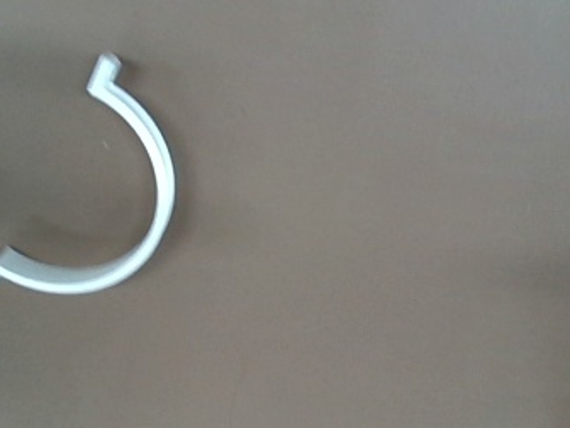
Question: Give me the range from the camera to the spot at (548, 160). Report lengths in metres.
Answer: 0.468 metres

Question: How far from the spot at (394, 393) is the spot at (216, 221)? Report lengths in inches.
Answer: 8.0 inches

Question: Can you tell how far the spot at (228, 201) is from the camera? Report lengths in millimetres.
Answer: 479 millimetres

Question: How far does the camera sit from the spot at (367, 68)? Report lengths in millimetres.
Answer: 447 millimetres

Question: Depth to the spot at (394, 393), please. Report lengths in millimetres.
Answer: 533 millimetres

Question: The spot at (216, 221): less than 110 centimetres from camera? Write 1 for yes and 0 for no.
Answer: 1

